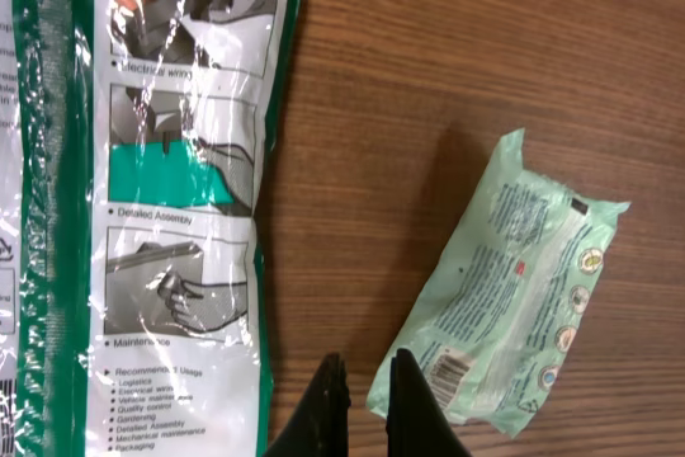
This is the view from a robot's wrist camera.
Which half of the photo would you search to find the barcode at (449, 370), right or left? -> right
With the camera's leftward direction counted as positive, is the sideways correction the gripper needs to line up with the wipes pack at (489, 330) positive or negative? -> negative
